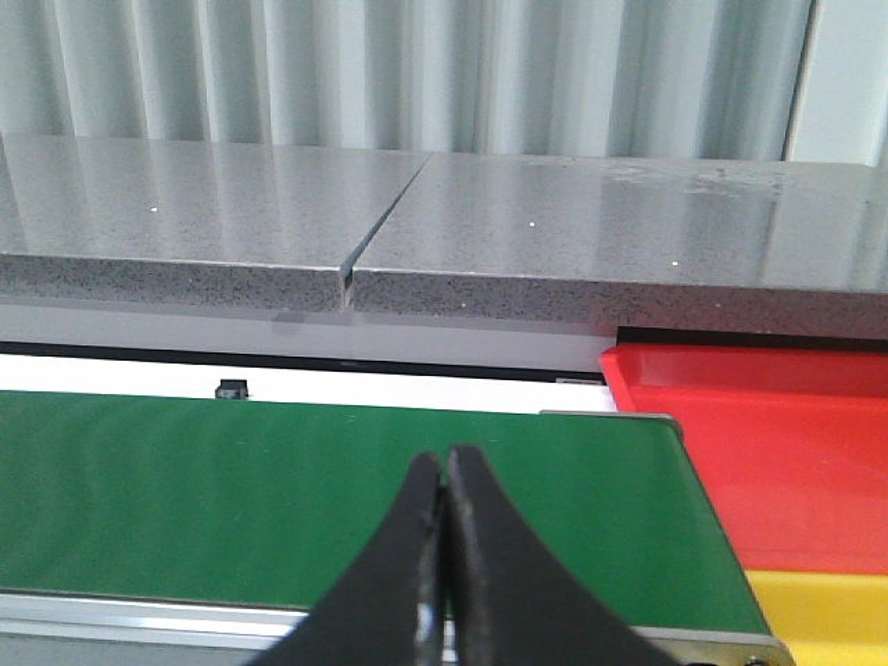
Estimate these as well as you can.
Input: What forward distance along the gripper's axis separates the fingertips from the yellow tray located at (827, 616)?
Output: 15.8 cm
Input: How do I reposition the tool tip sideways and up or down so it's aimed at the yellow tray?
Output: right by 17.9 cm, down by 17.6 cm
